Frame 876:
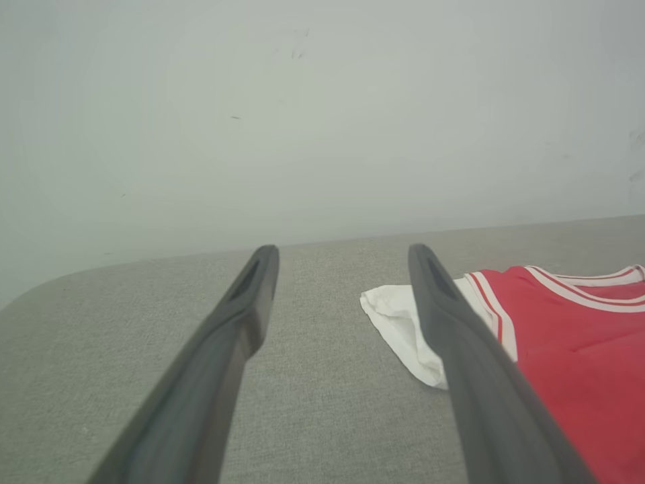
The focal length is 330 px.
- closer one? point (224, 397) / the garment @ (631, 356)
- Point (224, 397).
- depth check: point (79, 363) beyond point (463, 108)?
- No.
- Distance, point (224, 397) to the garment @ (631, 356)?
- Around 11.6 inches.
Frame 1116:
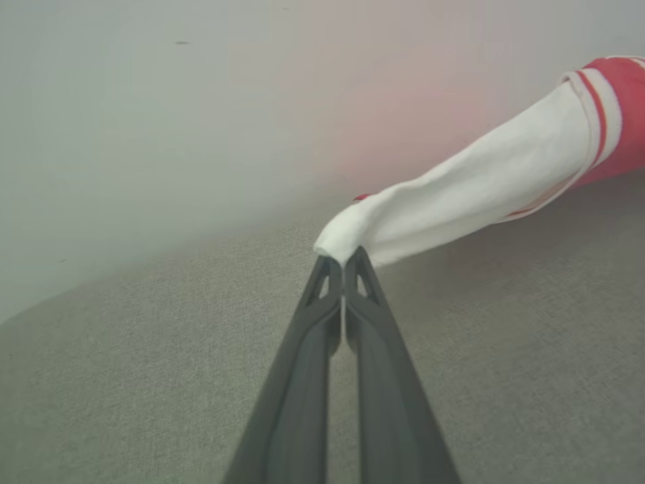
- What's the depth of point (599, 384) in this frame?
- Around 7.0 inches.
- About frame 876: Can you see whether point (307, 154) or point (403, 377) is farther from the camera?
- Point (307, 154).
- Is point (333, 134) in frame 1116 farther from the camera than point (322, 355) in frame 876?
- Yes.
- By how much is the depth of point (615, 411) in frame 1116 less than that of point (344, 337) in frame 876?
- 5.2 inches.
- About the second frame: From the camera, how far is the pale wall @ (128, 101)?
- Around 15.1 inches.
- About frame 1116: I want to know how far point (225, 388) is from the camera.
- Around 9.1 inches.
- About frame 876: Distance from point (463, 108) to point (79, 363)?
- Around 24.9 inches.
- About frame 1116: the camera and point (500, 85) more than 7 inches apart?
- Yes.
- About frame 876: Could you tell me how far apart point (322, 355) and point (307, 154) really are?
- Around 15.1 inches.
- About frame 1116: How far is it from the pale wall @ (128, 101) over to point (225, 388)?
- Around 13.3 inches.
